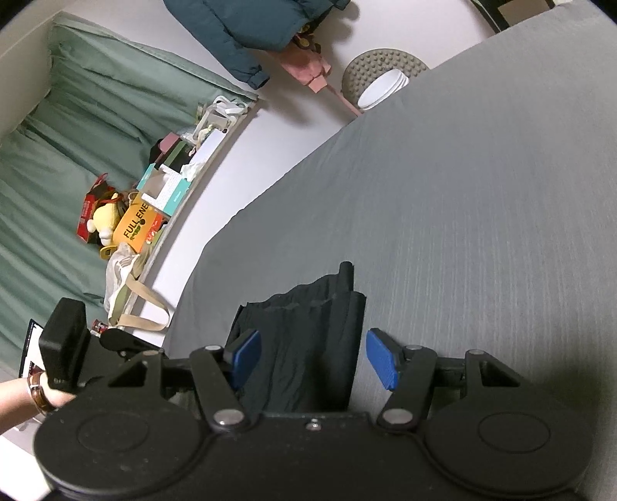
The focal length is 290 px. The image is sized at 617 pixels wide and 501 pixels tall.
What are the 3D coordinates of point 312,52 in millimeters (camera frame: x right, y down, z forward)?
(-13, -952, 1022)

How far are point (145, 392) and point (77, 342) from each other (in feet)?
0.877

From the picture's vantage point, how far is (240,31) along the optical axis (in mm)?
786

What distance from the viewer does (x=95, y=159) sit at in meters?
1.207

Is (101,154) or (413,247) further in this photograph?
(101,154)

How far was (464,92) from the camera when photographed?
0.683ft

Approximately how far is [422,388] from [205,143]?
48.07 inches

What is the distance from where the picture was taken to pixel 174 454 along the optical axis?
4.3 centimetres

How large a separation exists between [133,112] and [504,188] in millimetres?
1772

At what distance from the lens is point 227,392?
6.6 centimetres

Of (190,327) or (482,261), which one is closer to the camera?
(482,261)

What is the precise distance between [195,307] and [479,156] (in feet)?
2.044

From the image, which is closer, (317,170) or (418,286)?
(418,286)

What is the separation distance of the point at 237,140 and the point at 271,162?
180 millimetres

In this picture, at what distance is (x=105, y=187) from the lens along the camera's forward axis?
42.41 inches

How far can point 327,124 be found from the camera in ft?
4.740

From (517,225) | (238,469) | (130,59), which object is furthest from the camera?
(130,59)

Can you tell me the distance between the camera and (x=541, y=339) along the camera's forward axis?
93 millimetres

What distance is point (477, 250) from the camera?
0.144 meters

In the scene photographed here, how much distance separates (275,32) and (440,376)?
1.200 metres

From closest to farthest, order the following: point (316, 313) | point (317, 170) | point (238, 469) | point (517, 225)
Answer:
point (238, 469) → point (517, 225) → point (316, 313) → point (317, 170)

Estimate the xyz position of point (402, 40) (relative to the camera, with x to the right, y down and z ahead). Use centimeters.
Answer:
(42.3, -110.6, 103.1)

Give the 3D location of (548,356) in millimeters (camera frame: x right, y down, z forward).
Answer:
(98, 37, 87)
